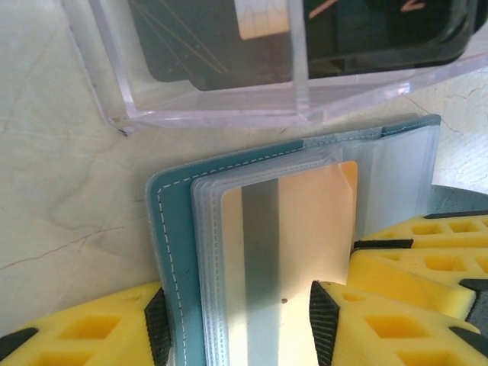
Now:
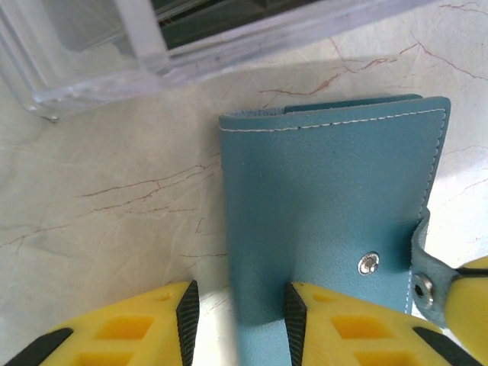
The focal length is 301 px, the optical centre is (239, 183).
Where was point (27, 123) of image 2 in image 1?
[105, 135]
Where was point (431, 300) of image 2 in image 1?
moved
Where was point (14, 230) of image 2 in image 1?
[80, 230]
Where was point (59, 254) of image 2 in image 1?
[112, 253]
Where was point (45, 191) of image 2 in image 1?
[110, 195]
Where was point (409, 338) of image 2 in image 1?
on the gripper
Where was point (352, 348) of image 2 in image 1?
on the gripper
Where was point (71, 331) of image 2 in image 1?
on the gripper
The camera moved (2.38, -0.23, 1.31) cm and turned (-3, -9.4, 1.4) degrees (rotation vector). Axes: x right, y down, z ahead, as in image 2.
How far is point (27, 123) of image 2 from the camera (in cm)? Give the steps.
In image 1: (105, 135)
Lens distortion: small
Corrected for the turn = (105, 135) rotated by (3, 9.4, -1.4) degrees = (158, 124)
Disparity in x = 158 − 27 = 131 px
Pixels from centre = 158 − 239 = -81 px
Depth = (focal length × move right − pixels from centre × move ahead) / disparity = (301 × 2.38 − (-81) × 1.31) / 131 = (716.38 − (-106.11)) / 131 = 822.49 / 131 = 6.3 cm
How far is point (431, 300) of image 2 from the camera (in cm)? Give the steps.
In image 1: it moved, so can't triangulate
Estimated depth ≈ 8.8 cm
